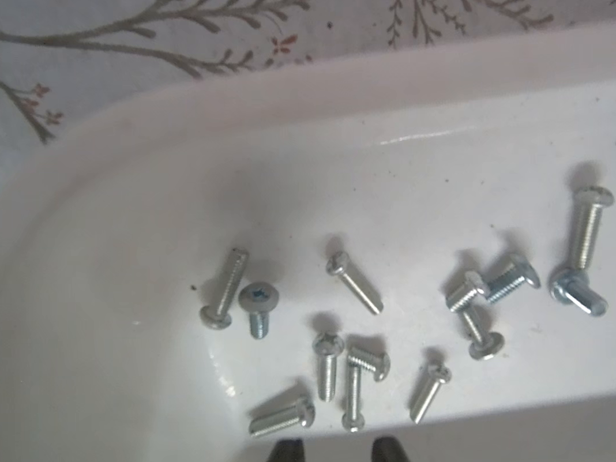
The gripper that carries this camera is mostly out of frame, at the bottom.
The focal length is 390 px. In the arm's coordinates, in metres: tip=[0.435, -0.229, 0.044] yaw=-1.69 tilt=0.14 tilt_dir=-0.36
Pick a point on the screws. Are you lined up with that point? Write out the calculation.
Screws: pixel (355, 283)
Going straight down, the gripper lands at: (343, 368)
Gap right in the image ≈ 0.004 m
Gap up in the image ≈ 0.029 m
Image right, in the arm's axes = (cos(yaw), sin(yaw)) = (cos(-1.69), sin(-1.69)) = (-0.119, -0.993)
Image up, in the arm's axes = (-sin(yaw), cos(yaw)) = (0.993, -0.119)
Move = gap right · image right + gap up · image up = 0.004 · (-0.119, -0.993) + 0.029 · (0.993, -0.119) = (0.028, -0.007) m
Target = tip + move = (0.435, -0.229) + (0.028, -0.007) = (0.463, -0.236) m
Distance to move = √(0.028² + (-0.007)²) = 0.029 m
Lined up (within 0.02 m)? 0.029 ≥ 0.02, so no
